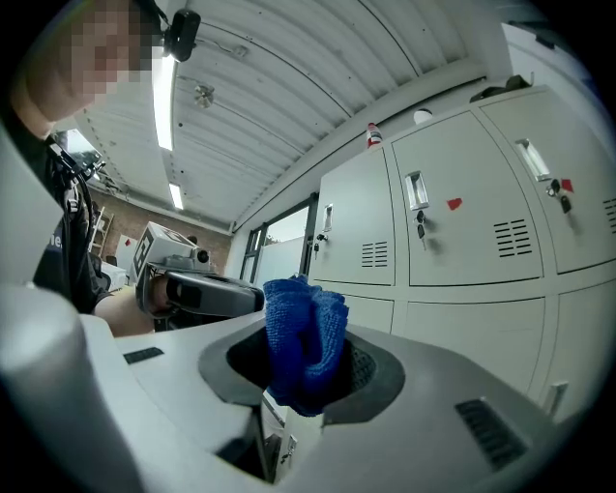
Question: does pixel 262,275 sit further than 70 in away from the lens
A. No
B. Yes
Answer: B

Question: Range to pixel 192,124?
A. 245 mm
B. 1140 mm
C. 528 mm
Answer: B

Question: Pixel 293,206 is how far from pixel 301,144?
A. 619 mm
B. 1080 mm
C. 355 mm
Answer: B

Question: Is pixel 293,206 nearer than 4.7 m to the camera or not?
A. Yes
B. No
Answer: A

